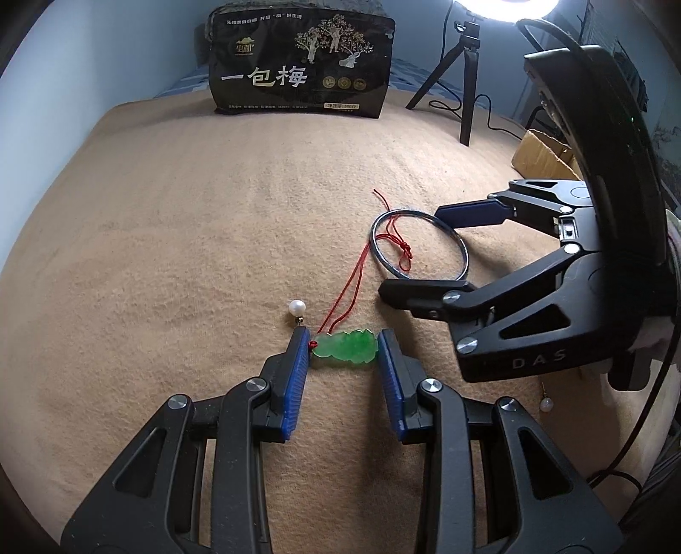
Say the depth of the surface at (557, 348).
6.1 cm

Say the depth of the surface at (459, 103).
49.0 cm

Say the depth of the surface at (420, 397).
7.5 cm

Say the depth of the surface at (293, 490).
7.8 cm

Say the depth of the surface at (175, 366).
10.1 cm

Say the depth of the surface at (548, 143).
27.4 cm

